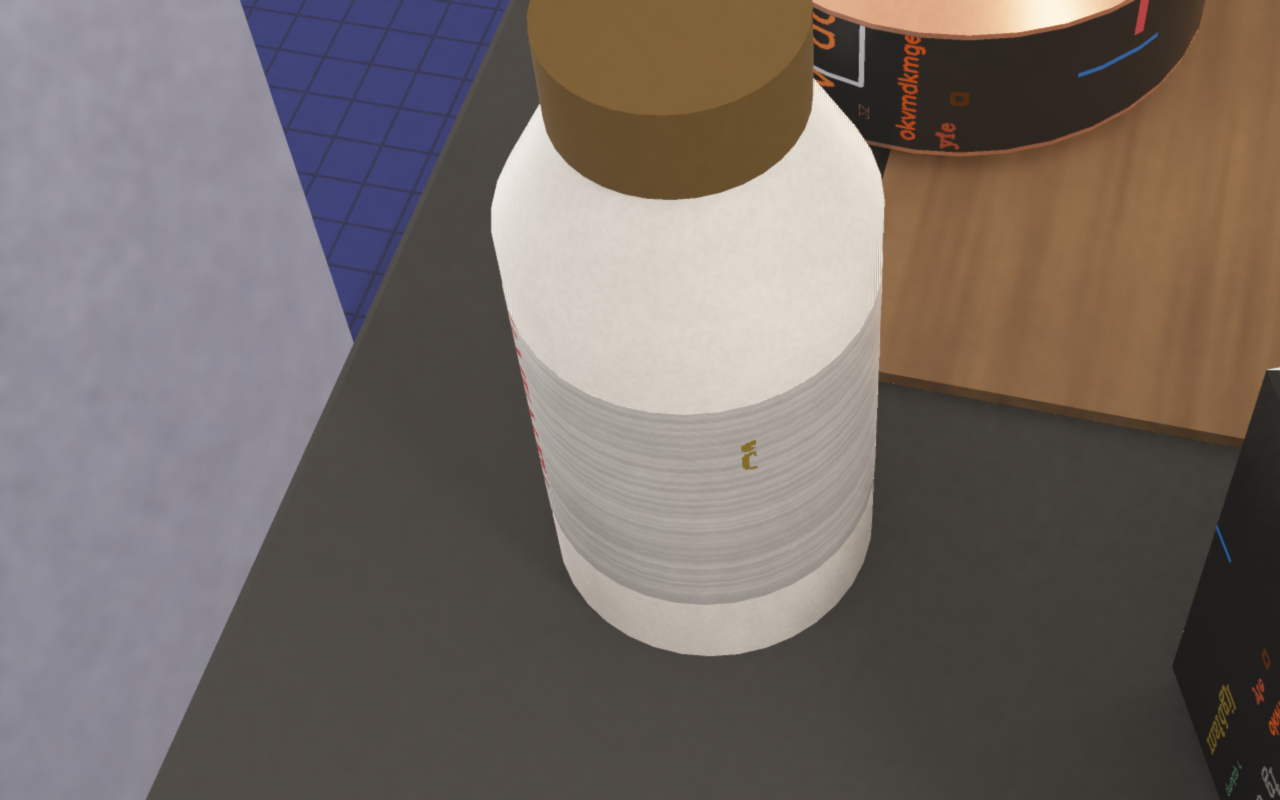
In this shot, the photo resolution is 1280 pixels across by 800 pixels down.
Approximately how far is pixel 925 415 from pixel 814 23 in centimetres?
6.3

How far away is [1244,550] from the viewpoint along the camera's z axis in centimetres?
22.6

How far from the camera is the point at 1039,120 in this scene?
1.015 ft

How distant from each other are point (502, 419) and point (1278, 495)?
12.7 cm

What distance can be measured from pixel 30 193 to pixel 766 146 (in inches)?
27.73

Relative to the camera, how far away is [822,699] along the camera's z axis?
0.884 ft

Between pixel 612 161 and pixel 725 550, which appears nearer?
pixel 612 161

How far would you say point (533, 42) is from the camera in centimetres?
20.3

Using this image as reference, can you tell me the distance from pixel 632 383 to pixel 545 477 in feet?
0.15

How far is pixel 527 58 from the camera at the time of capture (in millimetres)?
344

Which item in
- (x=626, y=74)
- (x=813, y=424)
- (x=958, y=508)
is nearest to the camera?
(x=626, y=74)

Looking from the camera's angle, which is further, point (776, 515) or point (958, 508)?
point (958, 508)

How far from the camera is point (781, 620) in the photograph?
0.27 metres

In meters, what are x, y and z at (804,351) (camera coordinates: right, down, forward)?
(0.019, -0.006, 0.222)

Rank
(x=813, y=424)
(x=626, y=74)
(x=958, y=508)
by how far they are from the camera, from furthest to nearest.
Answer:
(x=958, y=508) → (x=813, y=424) → (x=626, y=74)

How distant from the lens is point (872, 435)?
0.26m

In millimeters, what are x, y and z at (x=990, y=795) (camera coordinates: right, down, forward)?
(47, 53, 260)

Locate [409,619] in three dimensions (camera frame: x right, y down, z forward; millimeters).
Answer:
(-33, 32, 282)

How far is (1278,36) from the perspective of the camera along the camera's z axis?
330 mm

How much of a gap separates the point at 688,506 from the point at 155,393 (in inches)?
31.41

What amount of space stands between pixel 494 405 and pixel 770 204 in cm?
10.1

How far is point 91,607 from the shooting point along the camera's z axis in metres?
0.97
